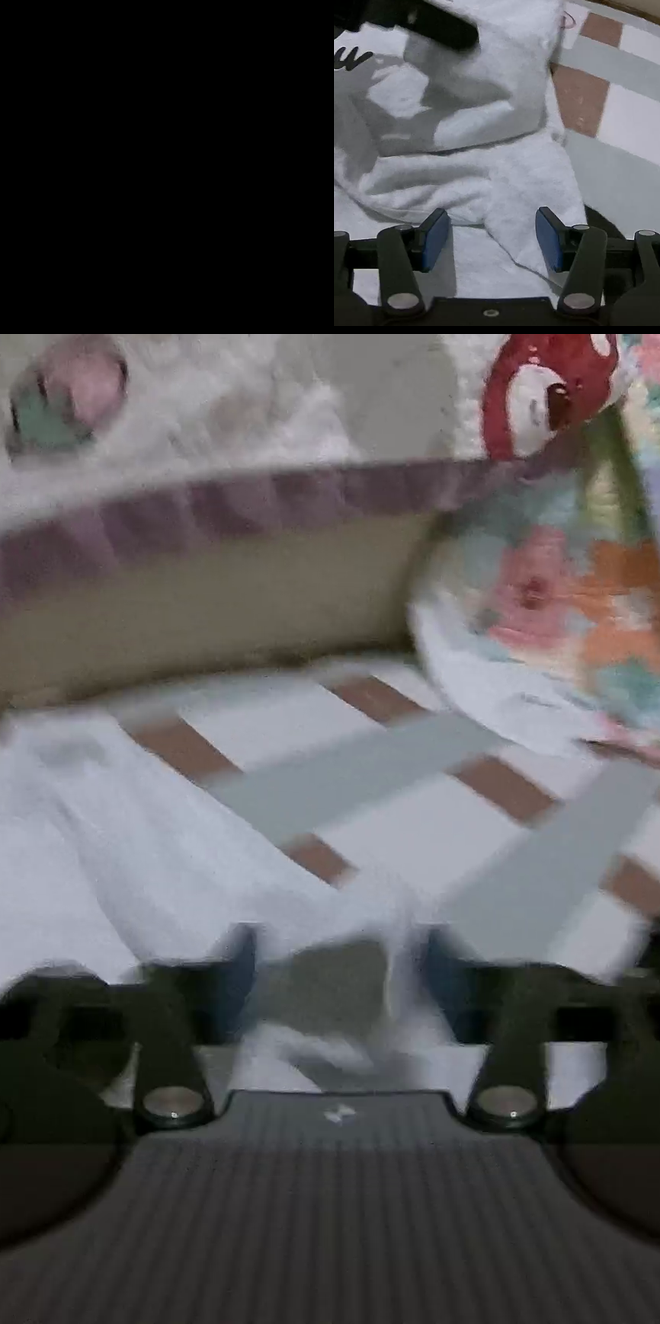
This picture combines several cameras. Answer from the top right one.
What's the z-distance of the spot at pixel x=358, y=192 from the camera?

16.1 cm.

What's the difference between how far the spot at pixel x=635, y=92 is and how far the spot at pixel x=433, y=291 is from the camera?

9.0 cm.

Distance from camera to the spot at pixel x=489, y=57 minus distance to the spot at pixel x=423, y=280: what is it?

2.3 cm.

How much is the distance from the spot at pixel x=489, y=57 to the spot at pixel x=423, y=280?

12.6 cm.

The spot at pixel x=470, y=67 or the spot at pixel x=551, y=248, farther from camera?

The spot at pixel x=470, y=67.

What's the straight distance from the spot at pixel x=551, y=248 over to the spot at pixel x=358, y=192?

11.5 cm.

